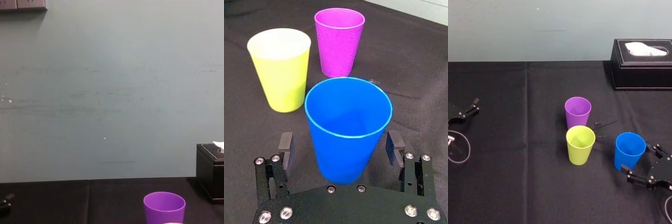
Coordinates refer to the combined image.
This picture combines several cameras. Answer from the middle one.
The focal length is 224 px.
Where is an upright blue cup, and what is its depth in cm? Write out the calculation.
Pixel: (347, 122)
Opposite edges: (318, 164), (363, 79)
Apparent size = √((363 - 318)² + (164 - 79)²) = 96 px
Physical size ≈ 8.4 cm
Distance from the camera = focal length · physical size / apparent size = 224 · 8.4 / 96 = 19.6 cm
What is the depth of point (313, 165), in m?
0.215
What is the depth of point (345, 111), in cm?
20.6
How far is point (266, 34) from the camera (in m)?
0.244
